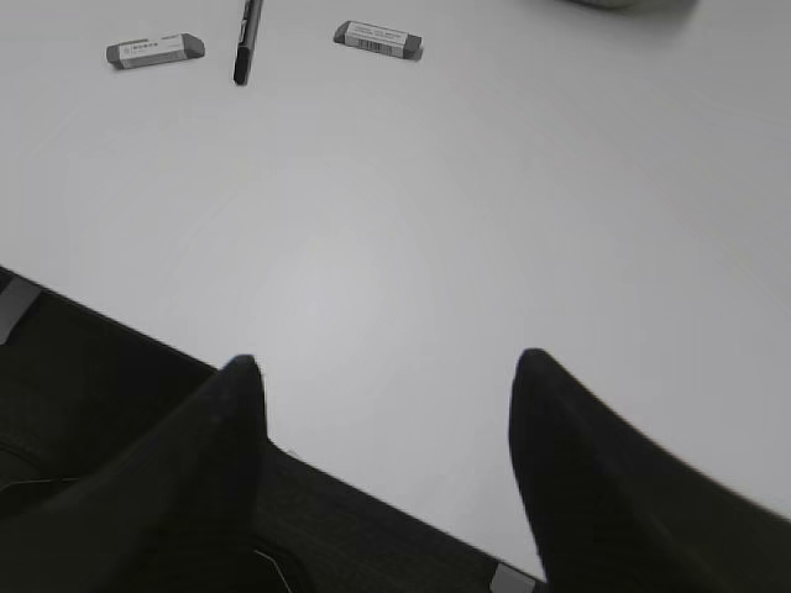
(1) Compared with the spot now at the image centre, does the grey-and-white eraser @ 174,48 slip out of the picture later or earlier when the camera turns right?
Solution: earlier
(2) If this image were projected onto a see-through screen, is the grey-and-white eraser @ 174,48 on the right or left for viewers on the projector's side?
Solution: left
